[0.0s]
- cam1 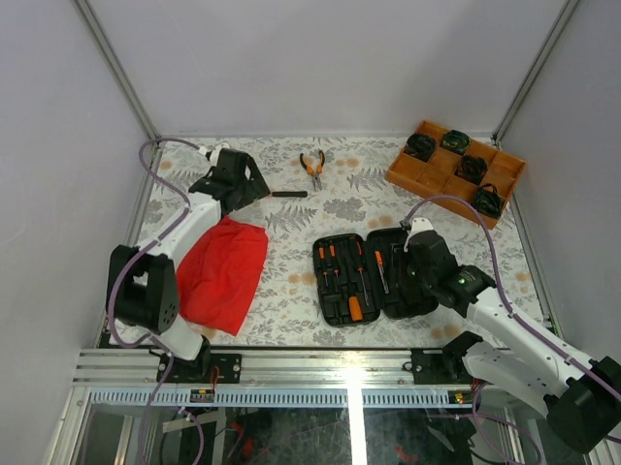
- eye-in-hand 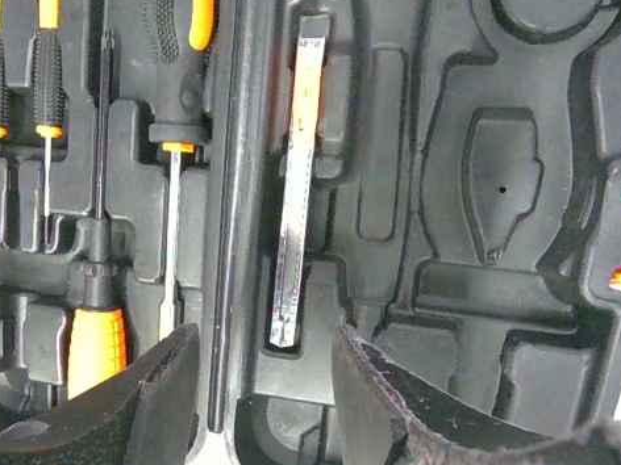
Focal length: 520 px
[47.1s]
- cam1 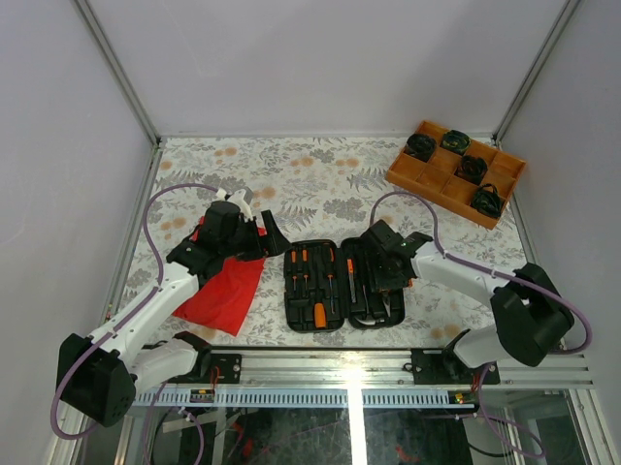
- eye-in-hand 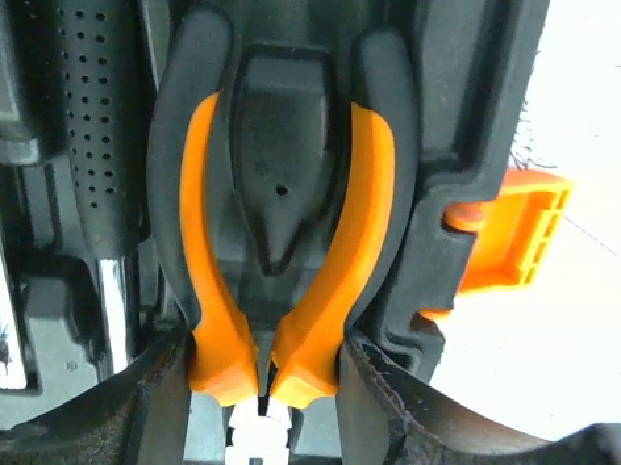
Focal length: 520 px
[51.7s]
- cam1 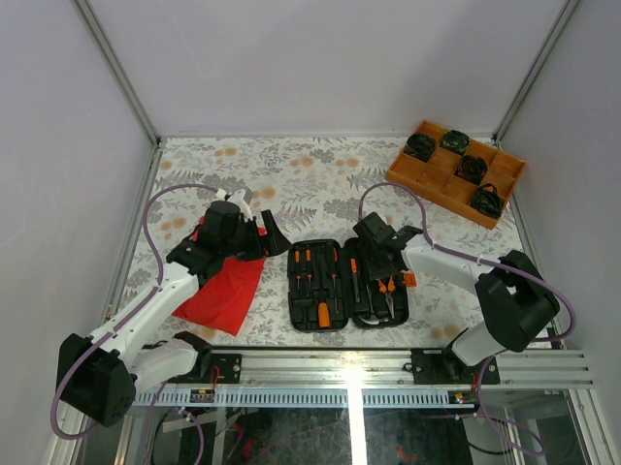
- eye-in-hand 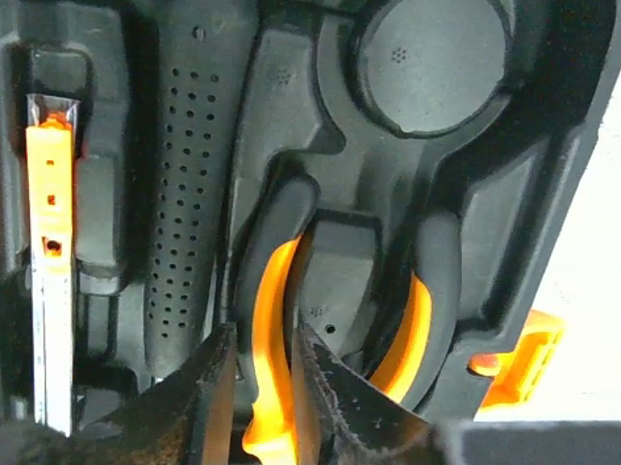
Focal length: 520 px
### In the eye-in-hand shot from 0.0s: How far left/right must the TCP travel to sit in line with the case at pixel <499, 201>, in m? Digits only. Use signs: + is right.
0.089

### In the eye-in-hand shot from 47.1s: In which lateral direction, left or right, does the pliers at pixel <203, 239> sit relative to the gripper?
left

